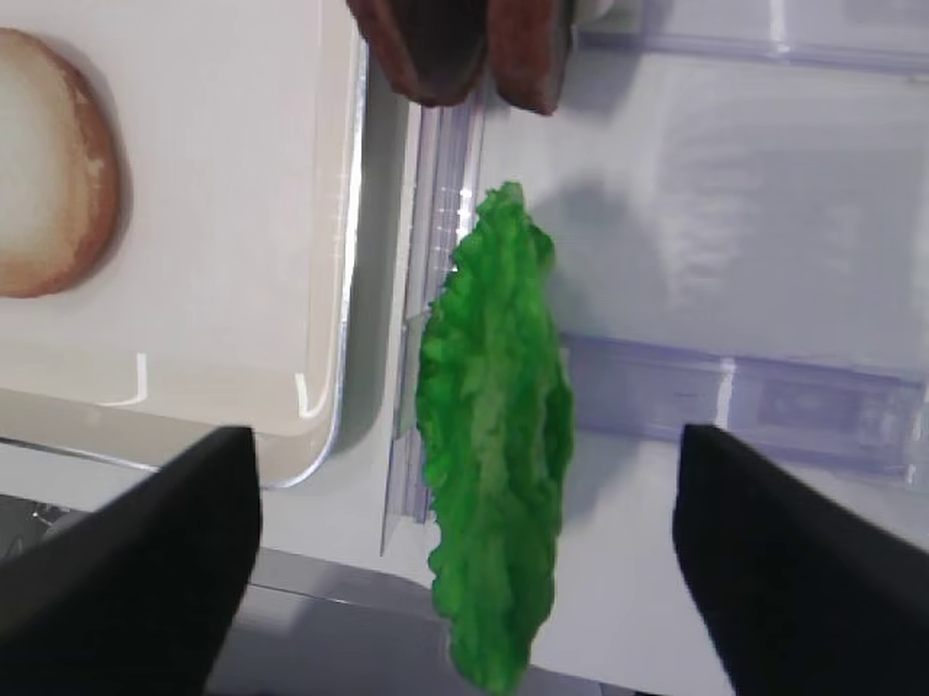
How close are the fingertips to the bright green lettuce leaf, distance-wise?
3.3 cm
